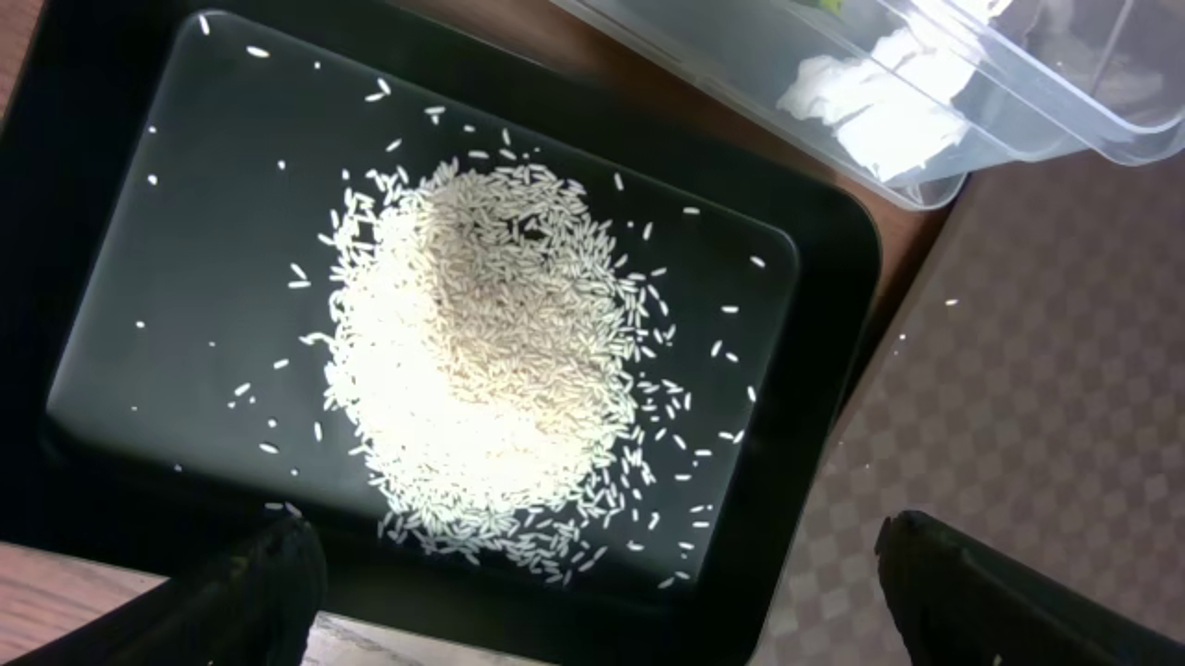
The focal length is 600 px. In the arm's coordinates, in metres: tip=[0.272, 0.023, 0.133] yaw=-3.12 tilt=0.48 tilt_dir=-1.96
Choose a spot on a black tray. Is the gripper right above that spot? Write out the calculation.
Black tray: at (113, 511)
Spot straight below the gripper: (521, 415)
Offset right in the image ≈ -0.138 m
Offset up in the image ≈ -0.029 m
Image right, in the arm's axes = (cos(yaw), sin(yaw)) = (cos(-3.12), sin(-3.12)) = (-1.000, -0.022)
Image up, in the arm's axes = (-sin(yaw), cos(yaw)) = (0.022, -1.000)
Move = offset right × image right + offset up × image up = -0.138 × (-1.000, -0.022) + (-0.029) × (0.022, -1.000) = (0.137, 0.032) m
Goal = tip + move = (0.272, 0.023) + (0.137, 0.032) = (0.409, 0.055) m
Distance to move = √(0.137² + 0.032²) = 0.141 m
Lined up (within 0.02 m)? 0.141 ≥ 0.02, so no
